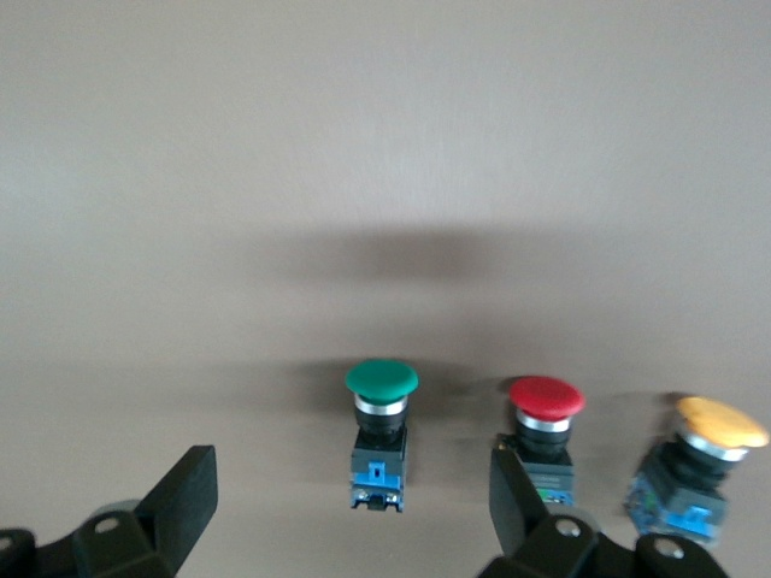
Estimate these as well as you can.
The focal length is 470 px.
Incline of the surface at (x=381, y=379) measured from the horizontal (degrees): 77
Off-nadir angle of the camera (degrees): 12
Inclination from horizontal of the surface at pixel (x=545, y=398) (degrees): 75
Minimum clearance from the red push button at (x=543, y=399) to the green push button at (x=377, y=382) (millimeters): 51
